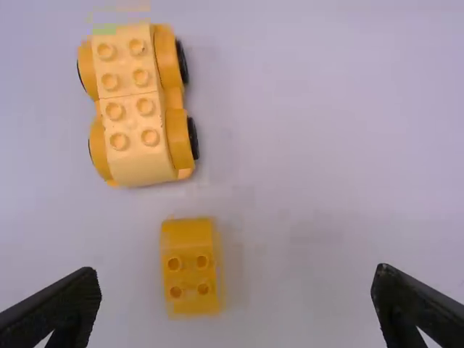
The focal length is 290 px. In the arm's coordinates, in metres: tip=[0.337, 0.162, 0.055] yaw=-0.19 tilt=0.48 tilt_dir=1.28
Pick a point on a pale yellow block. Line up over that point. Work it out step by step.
Pale yellow block: pixel (125, 61)
Spot straight below the gripper: (228, 233)
Offset right in the picture ~ -0.055 m
Offset up in the picture ~ 0.098 m
Picture right, in the arm's axes = (cos(yaw), sin(yaw)) = (cos(-0.19), sin(-0.19)) = (0.982, -0.189)
Picture up, in the arm's axes = (-sin(yaw), cos(yaw)) = (0.189, 0.982)
Move = offset right * picture right + offset up * picture up = -0.055 * (0.982, -0.189) + 0.098 * (0.189, 0.982) = (-0.035, 0.107) m
New position = tip + move = (0.337, 0.162) + (-0.035, 0.107) = (0.302, 0.269) m
Distance to move = sqrt((-0.035)**2 + 0.107**2) = 0.113 m
Lined up before moving (within 0.02 m)? 0.113 >= 0.02, so no
